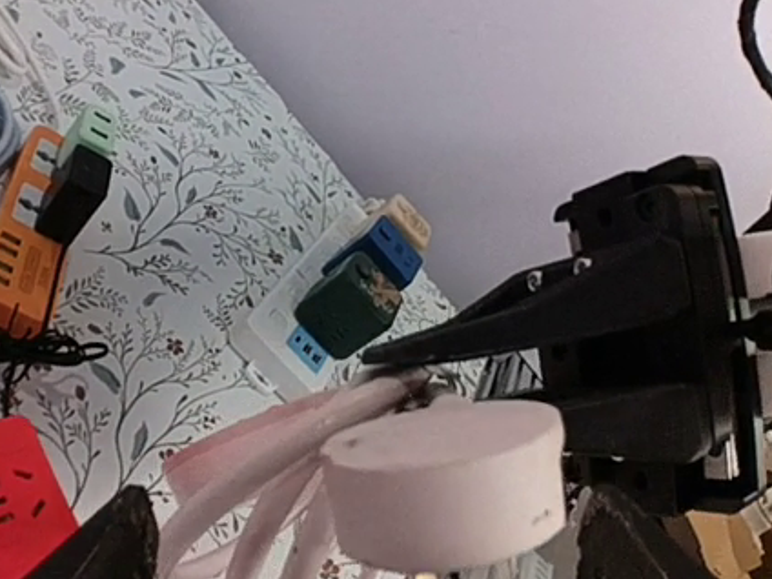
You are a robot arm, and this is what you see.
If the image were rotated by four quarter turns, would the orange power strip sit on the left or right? left
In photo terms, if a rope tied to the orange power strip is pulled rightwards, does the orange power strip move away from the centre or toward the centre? toward the centre
